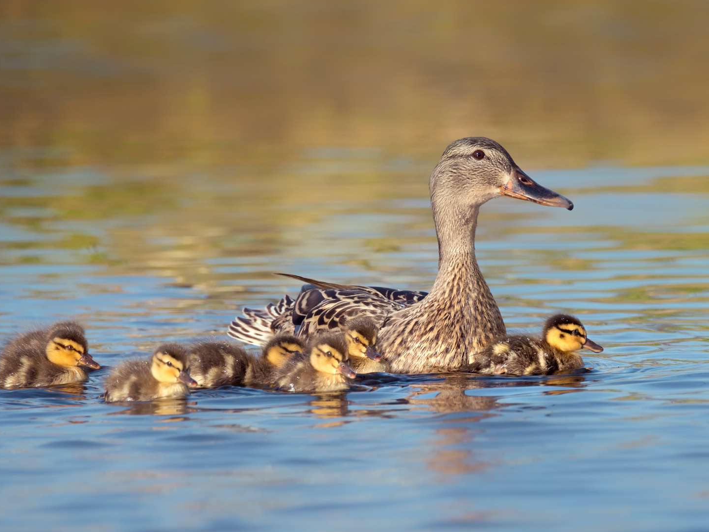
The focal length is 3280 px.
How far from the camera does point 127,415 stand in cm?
1439

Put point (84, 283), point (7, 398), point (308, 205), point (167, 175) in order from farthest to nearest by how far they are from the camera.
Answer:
point (167, 175), point (308, 205), point (84, 283), point (7, 398)

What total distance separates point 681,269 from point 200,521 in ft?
41.1

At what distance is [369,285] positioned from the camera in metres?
22.4

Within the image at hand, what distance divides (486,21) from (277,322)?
5995 cm

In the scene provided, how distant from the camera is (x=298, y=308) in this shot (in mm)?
18763

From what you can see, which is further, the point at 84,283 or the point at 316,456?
the point at 84,283

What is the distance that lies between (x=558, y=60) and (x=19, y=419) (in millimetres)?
50343

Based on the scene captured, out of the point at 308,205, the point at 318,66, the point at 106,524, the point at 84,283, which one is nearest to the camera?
the point at 106,524

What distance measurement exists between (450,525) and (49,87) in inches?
1970

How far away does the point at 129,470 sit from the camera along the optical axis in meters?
12.2

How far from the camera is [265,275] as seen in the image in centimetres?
2357

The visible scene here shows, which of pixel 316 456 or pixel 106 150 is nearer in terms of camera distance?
pixel 316 456

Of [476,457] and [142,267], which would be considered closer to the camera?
[476,457]

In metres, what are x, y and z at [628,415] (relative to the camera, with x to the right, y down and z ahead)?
(1.17, 0.64, 14.00)

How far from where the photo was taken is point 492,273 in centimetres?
2349

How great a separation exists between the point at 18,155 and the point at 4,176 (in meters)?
4.65

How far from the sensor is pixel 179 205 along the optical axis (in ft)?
104

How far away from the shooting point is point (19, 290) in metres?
22.0

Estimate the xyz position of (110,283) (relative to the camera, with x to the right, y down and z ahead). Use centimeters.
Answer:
(-169, 12, 2275)

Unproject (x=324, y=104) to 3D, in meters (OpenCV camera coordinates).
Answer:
(-0.48, -2.60, 52.85)

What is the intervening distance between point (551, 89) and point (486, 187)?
38284 millimetres

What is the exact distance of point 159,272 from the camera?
23.9 meters
